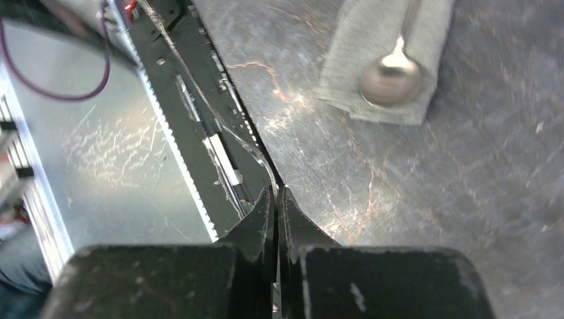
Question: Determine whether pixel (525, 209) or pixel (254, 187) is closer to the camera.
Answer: Pixel (525, 209).

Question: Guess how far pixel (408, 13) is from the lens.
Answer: ~23.8 cm.

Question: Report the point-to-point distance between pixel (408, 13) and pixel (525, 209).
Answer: ~18.6 cm.

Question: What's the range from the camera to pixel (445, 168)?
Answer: ~25.3 cm.

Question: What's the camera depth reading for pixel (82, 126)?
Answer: ~49.5 cm.

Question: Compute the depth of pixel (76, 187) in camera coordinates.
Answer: ~52.2 cm.

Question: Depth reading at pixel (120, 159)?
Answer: ~45.5 cm.

